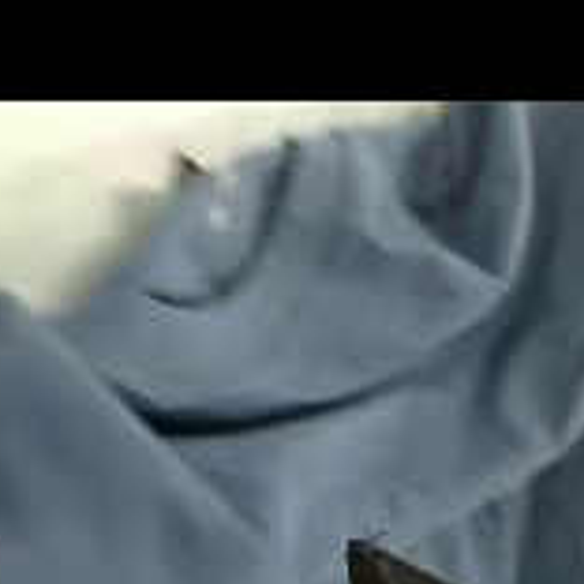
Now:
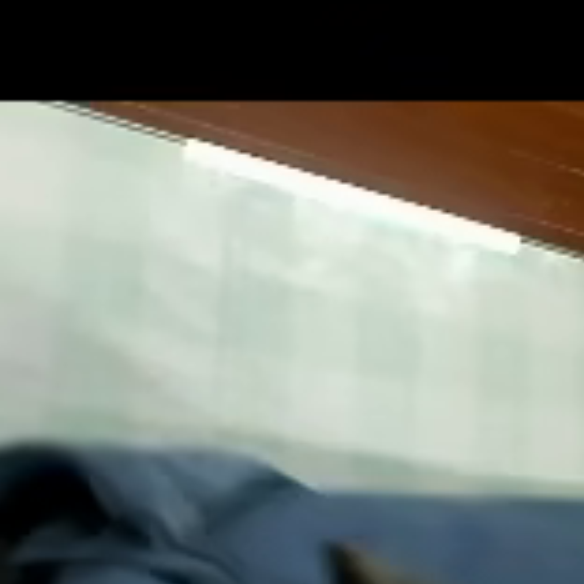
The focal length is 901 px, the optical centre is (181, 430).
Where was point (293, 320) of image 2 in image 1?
out of view
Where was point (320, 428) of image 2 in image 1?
out of view
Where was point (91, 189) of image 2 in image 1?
out of view
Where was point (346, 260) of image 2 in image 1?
out of view
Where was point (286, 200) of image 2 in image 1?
out of view
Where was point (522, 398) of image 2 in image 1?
out of view
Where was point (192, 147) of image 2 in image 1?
out of view
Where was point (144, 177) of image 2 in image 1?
out of view
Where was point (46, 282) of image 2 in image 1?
out of view
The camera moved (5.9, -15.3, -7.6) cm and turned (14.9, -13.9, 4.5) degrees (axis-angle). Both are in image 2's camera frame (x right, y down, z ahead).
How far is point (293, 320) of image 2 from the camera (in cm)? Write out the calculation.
Match in image 1: out of view, so can't triangulate
Estimated depth ≈ 42.9 cm
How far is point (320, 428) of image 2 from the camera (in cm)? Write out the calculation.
Match in image 1: out of view, so can't triangulate
Estimated depth ≈ 42.6 cm
